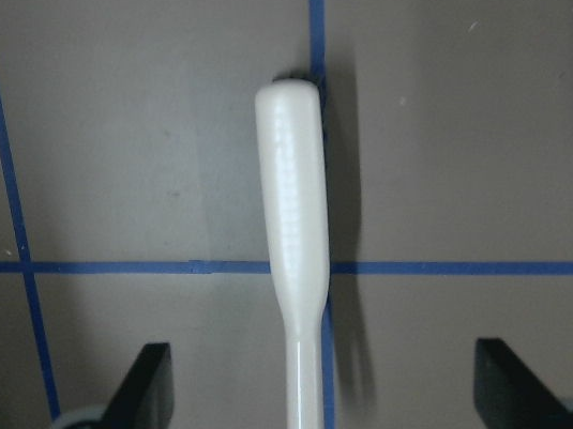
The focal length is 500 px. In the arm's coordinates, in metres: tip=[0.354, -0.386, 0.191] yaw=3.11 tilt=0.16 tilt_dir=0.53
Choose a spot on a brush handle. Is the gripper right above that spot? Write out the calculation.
Brush handle: at (288, 108)
Where the gripper would land: (340, 203)
Error right in the image ≈ -0.026 m
Error up in the image ≈ 0.071 m
Image right, in the arm's axes = (cos(yaw), sin(yaw)) = (cos(3.11), sin(3.11)) = (-1.000, 0.032)
Image up, in the arm's axes = (-sin(yaw), cos(yaw)) = (-0.032, -1.000)
Move = error right × image right + error up × image up = -0.026 × (-1.000, 0.032) + 0.071 × (-0.032, -1.000) = (0.024, -0.072) m
Goal = tip + move = (0.354, -0.386) + (0.024, -0.072) = (0.378, -0.458) m
Distance to move = √(0.024² + (-0.072)²) = 0.076 m
Lined up (within 0.02 m)? 0.076 ≥ 0.02, so no
